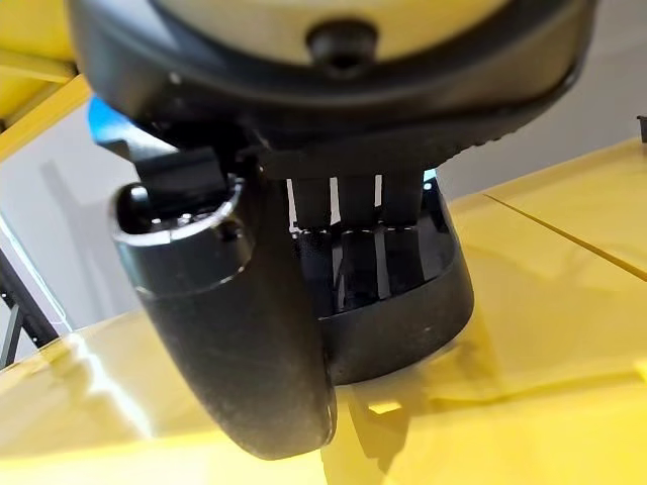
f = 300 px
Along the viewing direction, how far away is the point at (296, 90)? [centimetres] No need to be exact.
The camera is 4 cm from the point at (296, 90).
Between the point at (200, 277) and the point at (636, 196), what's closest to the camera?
The point at (200, 277) is closer to the camera.
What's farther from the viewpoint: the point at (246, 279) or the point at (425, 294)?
Looks like the point at (425, 294).
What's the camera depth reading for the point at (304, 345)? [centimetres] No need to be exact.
Maybe 8 cm.
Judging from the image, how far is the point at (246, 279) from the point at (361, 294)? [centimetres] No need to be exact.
They're about 7 cm apart.
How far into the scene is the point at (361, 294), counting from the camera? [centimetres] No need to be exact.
About 13 cm from the camera.
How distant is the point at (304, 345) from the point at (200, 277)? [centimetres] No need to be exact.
About 3 cm.
